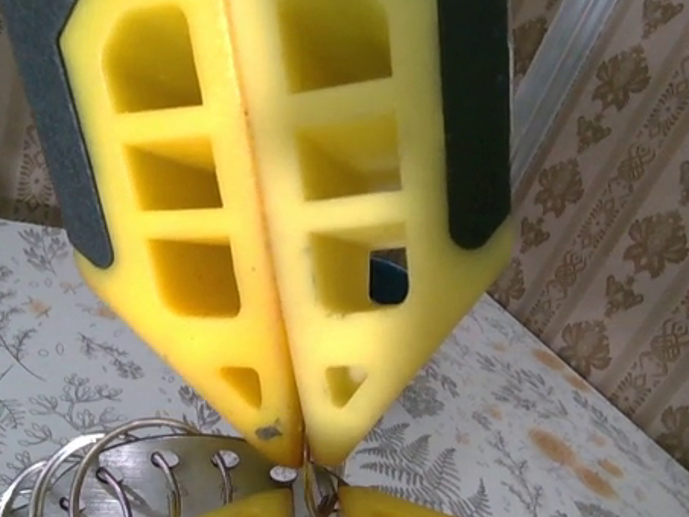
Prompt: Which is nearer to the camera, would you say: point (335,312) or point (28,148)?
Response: Point (335,312).

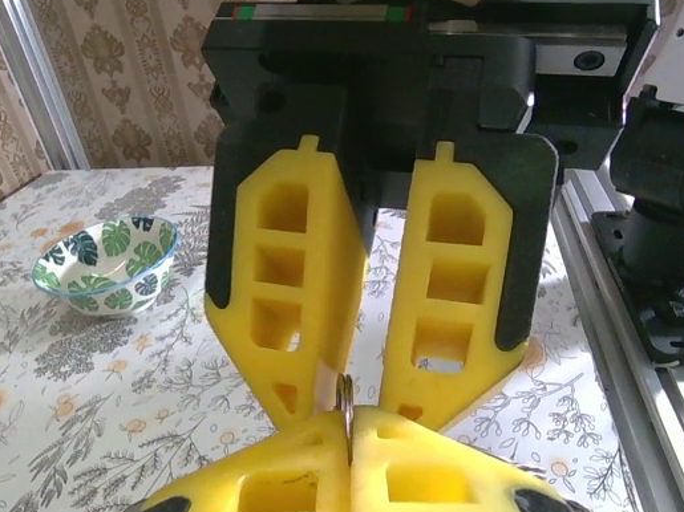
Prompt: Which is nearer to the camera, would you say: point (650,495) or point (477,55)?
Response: Point (477,55).

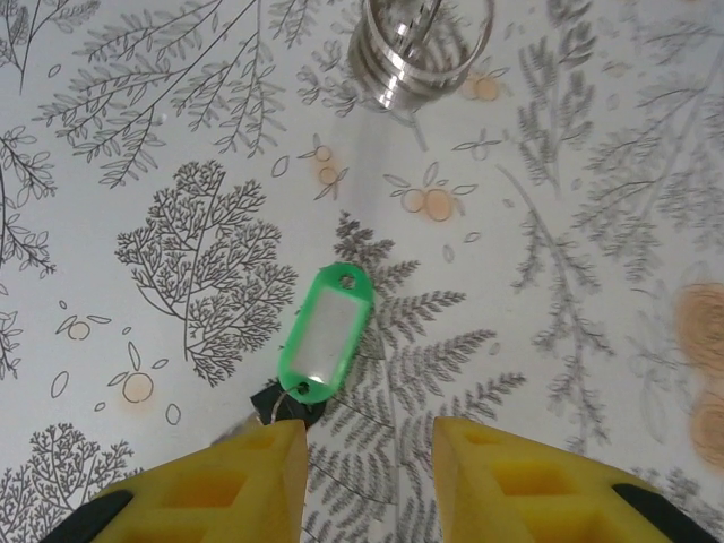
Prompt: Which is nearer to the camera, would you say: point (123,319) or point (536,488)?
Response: Point (536,488).

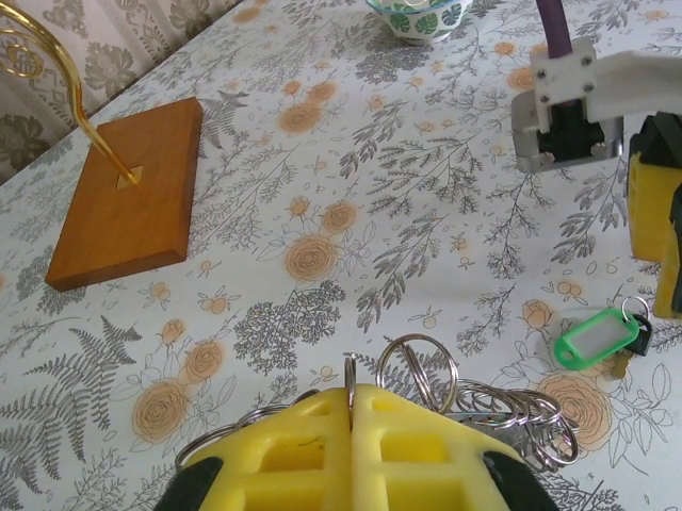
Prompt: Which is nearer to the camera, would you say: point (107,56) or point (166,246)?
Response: Point (166,246).

